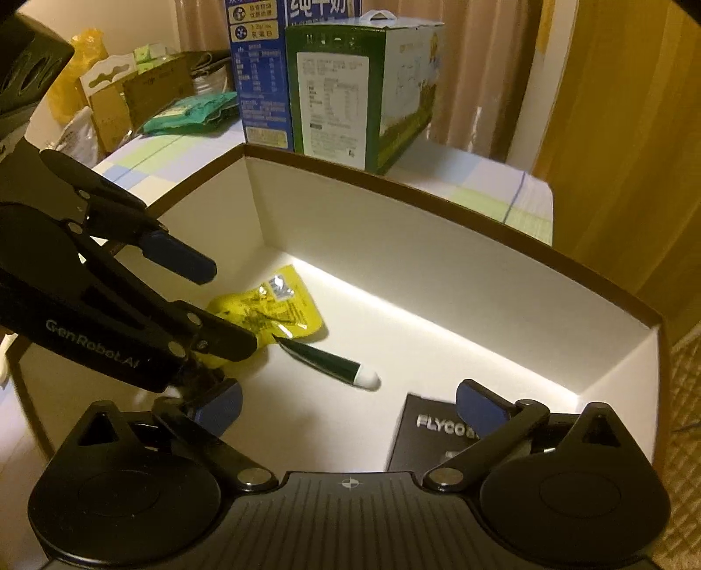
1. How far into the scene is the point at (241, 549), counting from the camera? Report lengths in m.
0.037 m
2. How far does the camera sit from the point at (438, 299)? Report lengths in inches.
9.5 in
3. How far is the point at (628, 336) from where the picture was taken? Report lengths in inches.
6.1 in
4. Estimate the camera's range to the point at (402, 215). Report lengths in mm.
206 mm
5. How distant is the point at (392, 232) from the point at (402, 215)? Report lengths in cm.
1.7 cm
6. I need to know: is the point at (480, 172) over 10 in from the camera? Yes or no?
Yes
